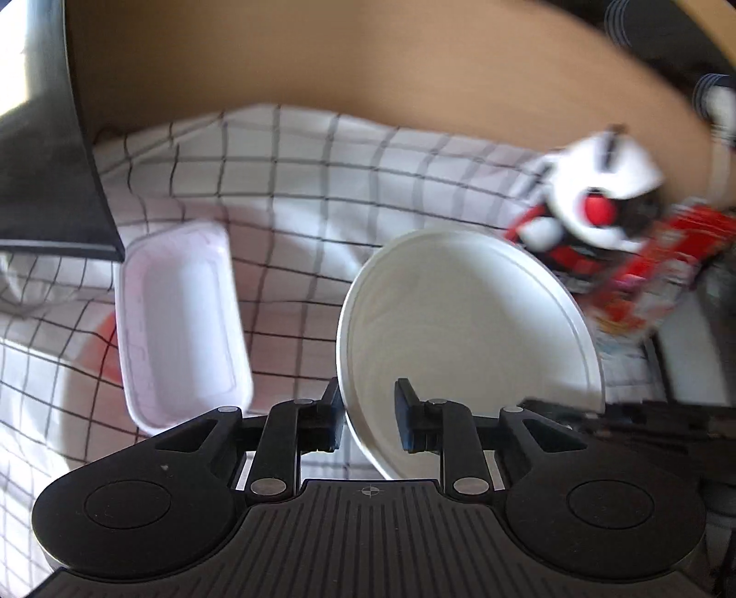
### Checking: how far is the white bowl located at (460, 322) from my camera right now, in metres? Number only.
0.162

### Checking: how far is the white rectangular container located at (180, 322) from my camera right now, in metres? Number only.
0.281

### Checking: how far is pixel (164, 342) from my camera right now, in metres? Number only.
0.274

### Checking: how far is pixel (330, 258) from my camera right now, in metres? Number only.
0.314

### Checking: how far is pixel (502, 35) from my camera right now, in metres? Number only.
0.194

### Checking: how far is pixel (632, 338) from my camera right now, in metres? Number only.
0.301

